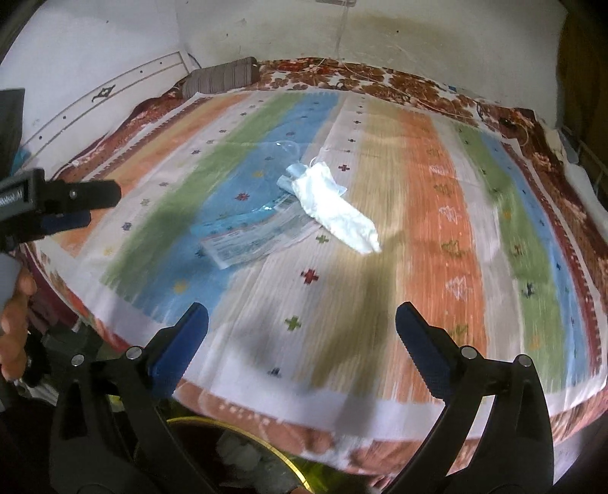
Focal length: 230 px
The spot at pixel [152, 206] and the gold-rimmed bin at [243, 429] are 15.0 inches apart.
The spot at pixel [356, 430] and the spot at pixel [207, 97] are 44.1 inches apart.
The spot at pixel [492, 300] and the spot at pixel [395, 138] are 16.4 inches apart.
The spot at pixel [228, 152] and the spot at pixel [397, 293] are 16.8 inches apart.
Between the gold-rimmed bin at [243, 429] and the spot at pixel [152, 206], the one that lies farther from the camera is the spot at pixel [152, 206].
In this image, the depth of the spot at pixel [395, 138] is roughly 19.1 inches.
